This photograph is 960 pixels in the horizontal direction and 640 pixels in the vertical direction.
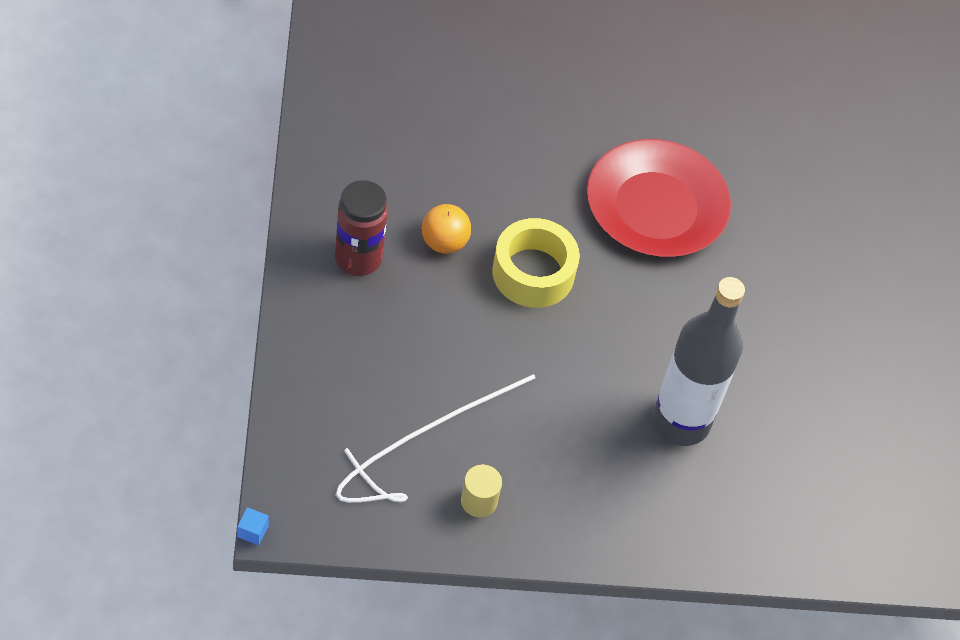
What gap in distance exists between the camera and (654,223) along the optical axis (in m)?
2.628

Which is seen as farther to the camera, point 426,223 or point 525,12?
point 525,12

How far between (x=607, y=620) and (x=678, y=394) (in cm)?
74.0

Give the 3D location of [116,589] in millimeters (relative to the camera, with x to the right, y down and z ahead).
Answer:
(-547, 406, 2950)

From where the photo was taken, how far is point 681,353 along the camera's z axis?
2312mm

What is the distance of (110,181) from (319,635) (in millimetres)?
908

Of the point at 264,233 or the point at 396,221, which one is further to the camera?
the point at 264,233

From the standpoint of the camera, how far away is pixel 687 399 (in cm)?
236.1

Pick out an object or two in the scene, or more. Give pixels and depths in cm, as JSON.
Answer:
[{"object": "bottle", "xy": [700, 369], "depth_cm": 230.1}, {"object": "cylinder", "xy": [481, 490], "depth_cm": 233.0}]

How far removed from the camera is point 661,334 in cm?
253.8

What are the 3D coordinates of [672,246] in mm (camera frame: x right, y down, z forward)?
(255, -98, 2600)

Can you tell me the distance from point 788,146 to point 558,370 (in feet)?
1.666

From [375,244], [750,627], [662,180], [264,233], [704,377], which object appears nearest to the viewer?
[704,377]

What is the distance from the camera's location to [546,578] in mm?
2334

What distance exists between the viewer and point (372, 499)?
7.748 feet

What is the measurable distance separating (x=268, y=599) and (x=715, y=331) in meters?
1.004

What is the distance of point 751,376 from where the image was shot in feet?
8.259

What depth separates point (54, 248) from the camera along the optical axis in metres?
3.267
